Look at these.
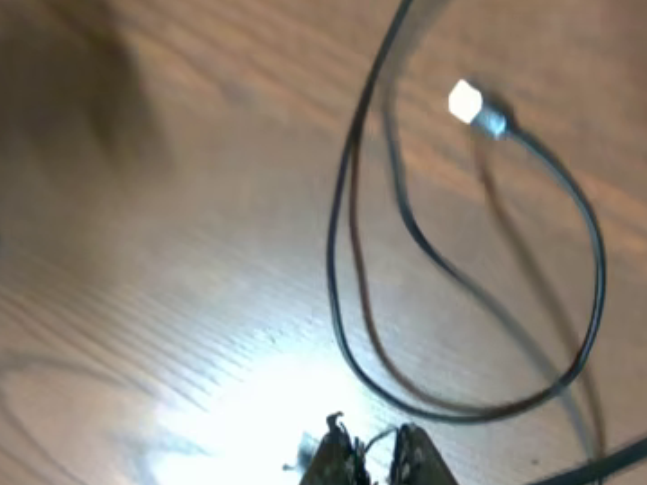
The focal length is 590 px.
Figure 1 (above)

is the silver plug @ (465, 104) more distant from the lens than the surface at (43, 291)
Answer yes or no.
No

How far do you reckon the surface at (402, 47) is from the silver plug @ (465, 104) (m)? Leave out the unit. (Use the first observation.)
0.045

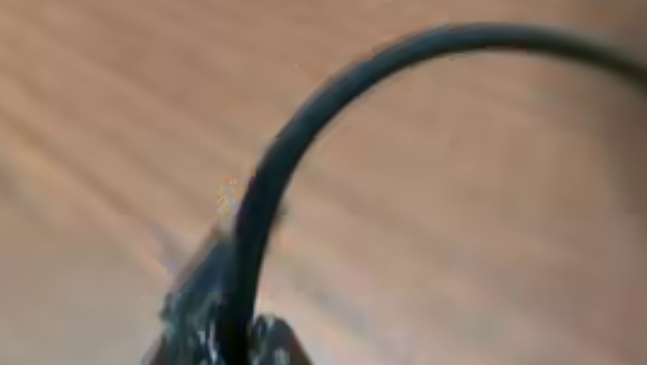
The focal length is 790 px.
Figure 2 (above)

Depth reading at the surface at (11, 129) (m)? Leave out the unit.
0.225

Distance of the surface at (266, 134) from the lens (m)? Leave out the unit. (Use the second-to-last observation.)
0.333

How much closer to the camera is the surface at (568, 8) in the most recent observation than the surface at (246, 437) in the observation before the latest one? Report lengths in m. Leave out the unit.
0.156

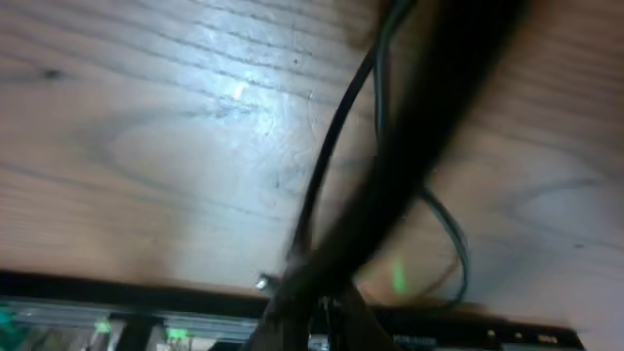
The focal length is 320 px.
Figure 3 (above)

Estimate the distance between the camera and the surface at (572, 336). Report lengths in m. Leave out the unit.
0.333

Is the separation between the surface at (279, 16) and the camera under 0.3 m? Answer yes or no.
Yes

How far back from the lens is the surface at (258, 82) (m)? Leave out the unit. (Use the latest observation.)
0.136

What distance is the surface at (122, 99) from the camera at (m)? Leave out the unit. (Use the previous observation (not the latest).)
0.215

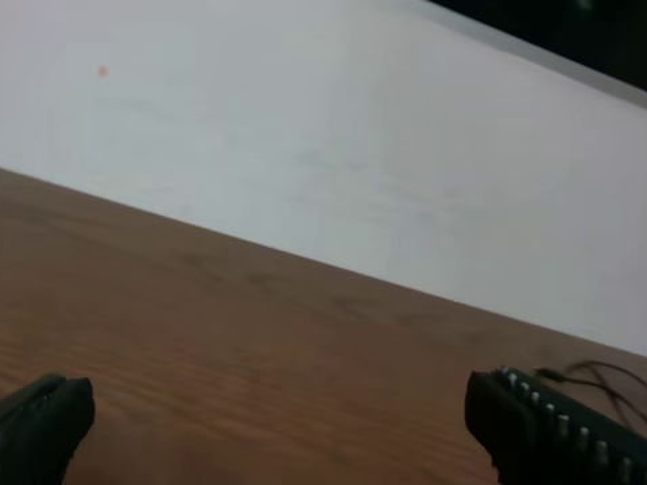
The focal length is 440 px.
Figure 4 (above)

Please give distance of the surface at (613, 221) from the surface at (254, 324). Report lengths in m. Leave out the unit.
0.575

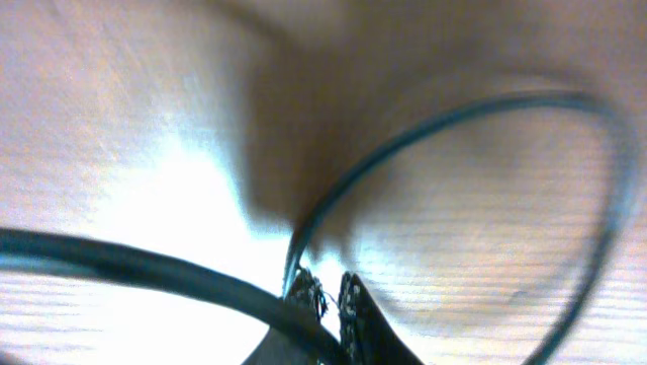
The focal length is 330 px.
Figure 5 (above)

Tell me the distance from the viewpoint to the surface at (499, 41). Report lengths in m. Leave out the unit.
0.103

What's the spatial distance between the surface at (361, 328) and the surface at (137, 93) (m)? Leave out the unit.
0.093

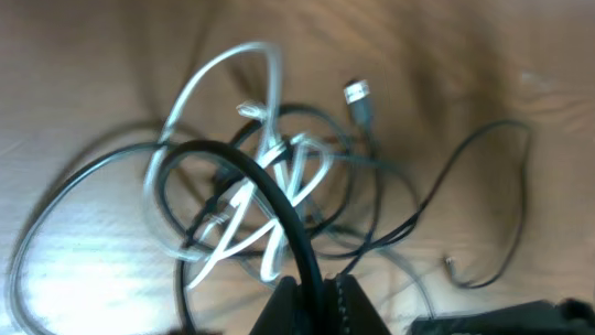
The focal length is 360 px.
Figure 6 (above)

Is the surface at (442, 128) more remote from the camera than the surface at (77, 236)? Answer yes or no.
Yes

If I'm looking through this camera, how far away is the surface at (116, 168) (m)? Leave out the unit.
0.196

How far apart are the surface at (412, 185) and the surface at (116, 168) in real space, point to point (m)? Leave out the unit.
0.246

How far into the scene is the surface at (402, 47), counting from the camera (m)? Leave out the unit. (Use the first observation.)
0.313

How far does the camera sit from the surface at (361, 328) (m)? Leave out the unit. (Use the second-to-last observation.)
0.063

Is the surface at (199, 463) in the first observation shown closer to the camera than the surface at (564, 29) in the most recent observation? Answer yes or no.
Yes

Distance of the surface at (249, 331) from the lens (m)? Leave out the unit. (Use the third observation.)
0.285

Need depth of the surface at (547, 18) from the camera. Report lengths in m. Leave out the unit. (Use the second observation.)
0.187

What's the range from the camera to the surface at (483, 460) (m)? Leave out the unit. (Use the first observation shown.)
0.308

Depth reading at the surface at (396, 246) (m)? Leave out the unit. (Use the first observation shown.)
0.317

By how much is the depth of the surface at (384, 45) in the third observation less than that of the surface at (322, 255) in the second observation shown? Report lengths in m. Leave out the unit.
0.071

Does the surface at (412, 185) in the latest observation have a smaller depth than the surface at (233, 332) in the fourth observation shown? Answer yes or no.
Yes

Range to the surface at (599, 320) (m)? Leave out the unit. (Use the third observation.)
0.318

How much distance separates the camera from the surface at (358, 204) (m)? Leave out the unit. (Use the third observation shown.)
0.193

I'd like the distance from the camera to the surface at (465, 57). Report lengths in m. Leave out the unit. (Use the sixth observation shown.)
0.329

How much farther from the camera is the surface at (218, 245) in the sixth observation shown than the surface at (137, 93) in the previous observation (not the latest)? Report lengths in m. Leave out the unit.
0.137

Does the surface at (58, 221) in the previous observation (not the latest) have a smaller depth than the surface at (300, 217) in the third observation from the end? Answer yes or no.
Yes

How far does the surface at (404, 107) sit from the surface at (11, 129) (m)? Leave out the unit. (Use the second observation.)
0.117

